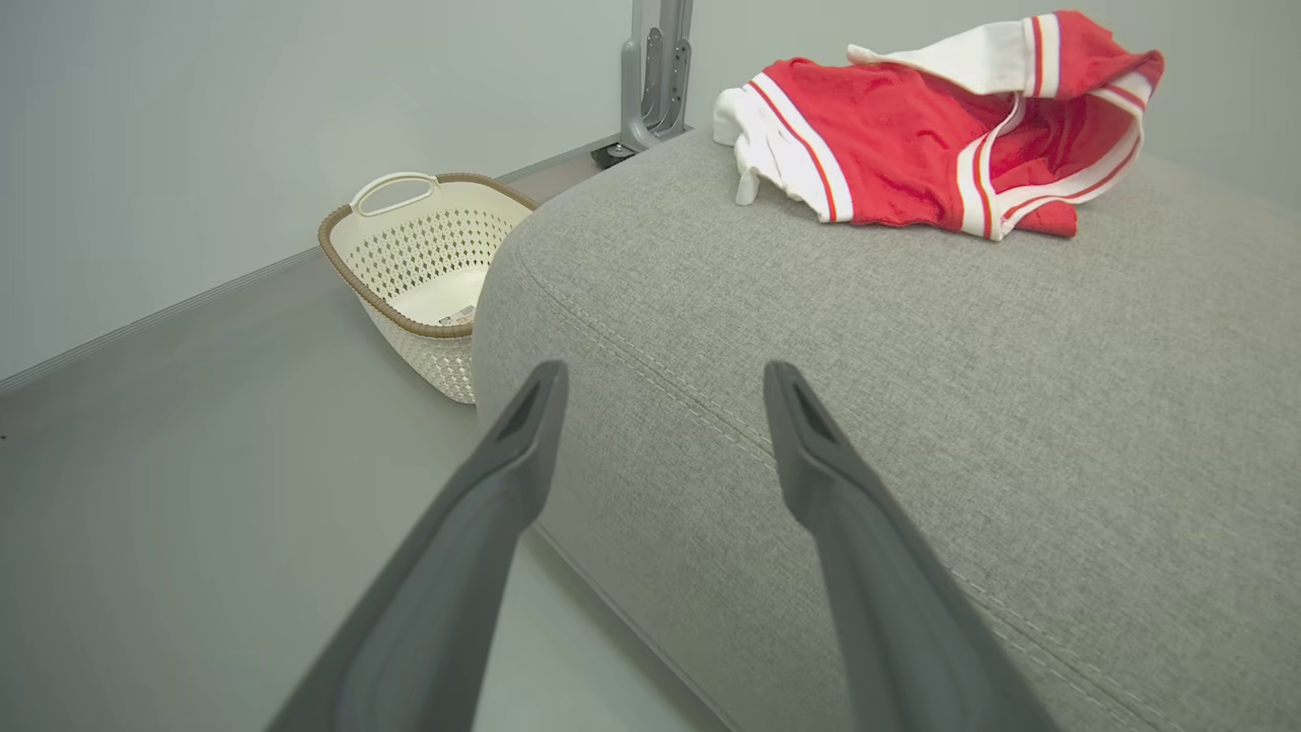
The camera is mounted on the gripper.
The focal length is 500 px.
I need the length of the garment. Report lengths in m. around 0.215 m
